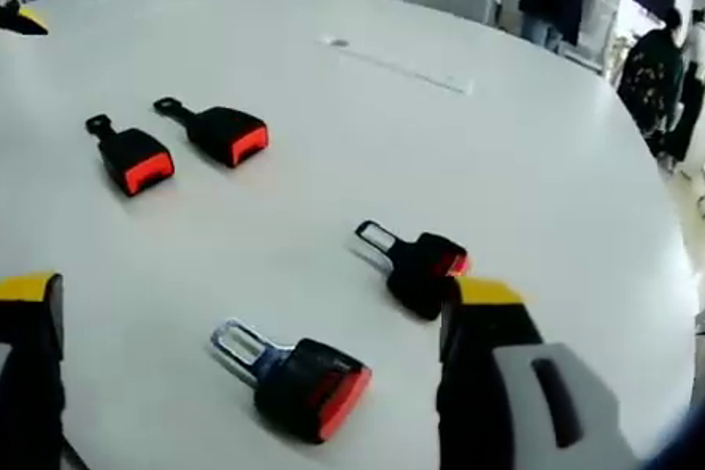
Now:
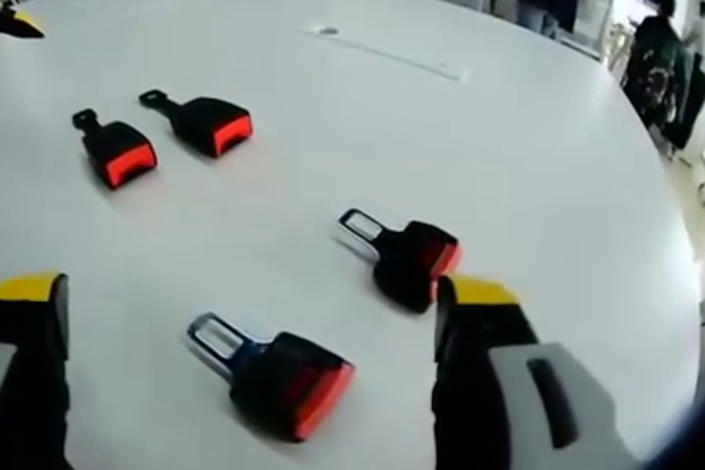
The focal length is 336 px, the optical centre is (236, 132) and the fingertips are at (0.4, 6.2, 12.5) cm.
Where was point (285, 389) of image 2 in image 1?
[308, 393]
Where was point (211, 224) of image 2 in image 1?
[230, 233]
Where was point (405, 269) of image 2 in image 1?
[418, 278]
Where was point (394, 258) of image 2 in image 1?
[407, 267]
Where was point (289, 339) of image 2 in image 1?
[310, 345]
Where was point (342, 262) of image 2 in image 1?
[357, 272]
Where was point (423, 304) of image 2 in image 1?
[434, 312]
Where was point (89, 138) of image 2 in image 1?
[104, 145]
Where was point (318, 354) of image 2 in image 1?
[339, 359]
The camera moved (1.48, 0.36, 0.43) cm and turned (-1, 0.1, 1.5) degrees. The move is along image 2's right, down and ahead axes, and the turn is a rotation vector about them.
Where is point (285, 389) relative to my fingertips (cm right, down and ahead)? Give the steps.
Match in image 1: (308, 393)
Lens distortion: too large to triangulate
Depth ≈ 12.0 cm
Right of the camera ≈ 2.2 cm
Down from the camera ≈ 11.8 cm
From the fingertips = (right, down, depth) - fingertips = (2.2, 11.8, 12.0) - (0.4, 6.2, 12.5) = (1.8, 5.6, -0.5) cm
If I closed now, would that point be between the fingertips? no
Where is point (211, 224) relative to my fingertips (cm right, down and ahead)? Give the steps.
Match in image 1: (230, 233)
Lens distortion: small
With the camera's turn undone = (230, 233) rotated by (1, -0.1, -1.5) degrees = (232, 227)
Shift in x = 232 - 211 = 21 px
Pixels from centre = 232 - 236 = -4 px
Depth = (focal length * move right - pixels from centre * move ahead) / shift = (336 * 1.48 - (-4) * 0.43) / 21 = (497.28 - (-1.72)) / 21 = 499 / 21 = 23.8 cm
Right of the camera ≈ -1.8 cm
Down from the camera ≈ 6.7 cm
From the fingertips = (right, down, depth) - fingertips = (-1.8, 6.7, 23.8) - (0.4, 6.2, 12.5) = (-2.2, 0.5, 11.3) cm
If I closed now, would that point be between the fingertips? no
